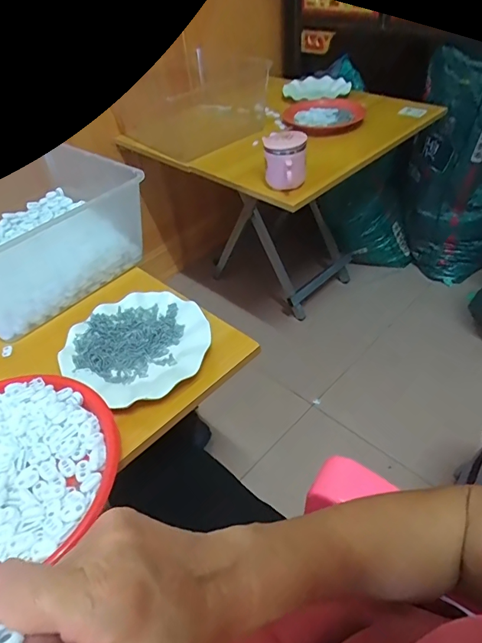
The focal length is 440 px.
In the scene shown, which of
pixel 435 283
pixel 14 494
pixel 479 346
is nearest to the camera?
pixel 14 494

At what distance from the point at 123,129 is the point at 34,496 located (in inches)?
37.76

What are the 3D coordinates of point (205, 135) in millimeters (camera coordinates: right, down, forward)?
(-86, -446, 1054)

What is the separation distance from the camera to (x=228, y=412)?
1.00 metres

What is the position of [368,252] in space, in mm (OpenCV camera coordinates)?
(384, -207, 1318)

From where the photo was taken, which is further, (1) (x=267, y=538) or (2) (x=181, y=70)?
(2) (x=181, y=70)

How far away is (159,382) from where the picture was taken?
507 millimetres

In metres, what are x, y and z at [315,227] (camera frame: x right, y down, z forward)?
(0.212, -0.267, 1.251)

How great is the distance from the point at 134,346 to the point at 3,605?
0.39 m

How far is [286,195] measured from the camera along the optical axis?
80.8 cm

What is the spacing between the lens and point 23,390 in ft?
1.57

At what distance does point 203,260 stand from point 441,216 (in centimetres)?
68.5

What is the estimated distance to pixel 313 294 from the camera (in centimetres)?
129.1

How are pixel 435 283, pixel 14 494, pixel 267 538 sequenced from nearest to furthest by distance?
pixel 267 538 → pixel 14 494 → pixel 435 283

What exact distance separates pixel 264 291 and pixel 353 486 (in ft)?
2.94

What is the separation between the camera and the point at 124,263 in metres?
0.67

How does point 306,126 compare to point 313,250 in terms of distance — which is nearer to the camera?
point 306,126

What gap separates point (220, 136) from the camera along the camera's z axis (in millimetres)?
1041

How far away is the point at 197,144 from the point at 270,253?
0.33m

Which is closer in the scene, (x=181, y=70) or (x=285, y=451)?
(x=285, y=451)

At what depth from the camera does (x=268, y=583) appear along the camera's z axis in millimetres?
223

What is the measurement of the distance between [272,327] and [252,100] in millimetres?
599

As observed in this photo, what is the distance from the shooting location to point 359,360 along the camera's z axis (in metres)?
1.09
